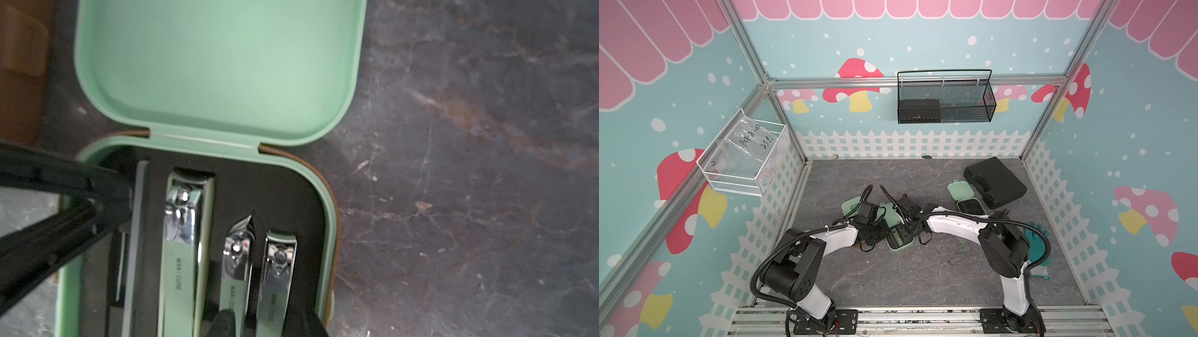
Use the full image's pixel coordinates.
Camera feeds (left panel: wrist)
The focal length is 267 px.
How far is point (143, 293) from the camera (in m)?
0.12
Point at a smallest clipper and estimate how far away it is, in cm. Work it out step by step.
Location: (274, 291)
Opposite edges: (258, 294), (288, 298)
Span in the image = √((288 − 258)² + (298 − 294)²) = 30 px
Physical span ≈ 1.4 cm
Distance from the camera = focal length × physical span / span in the image = 267 × 1.4 / 30 = 12.5 cm
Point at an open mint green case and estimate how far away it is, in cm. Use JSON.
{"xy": [208, 52], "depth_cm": 11.5}
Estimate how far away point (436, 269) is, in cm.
12.0
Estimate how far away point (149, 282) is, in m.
0.12
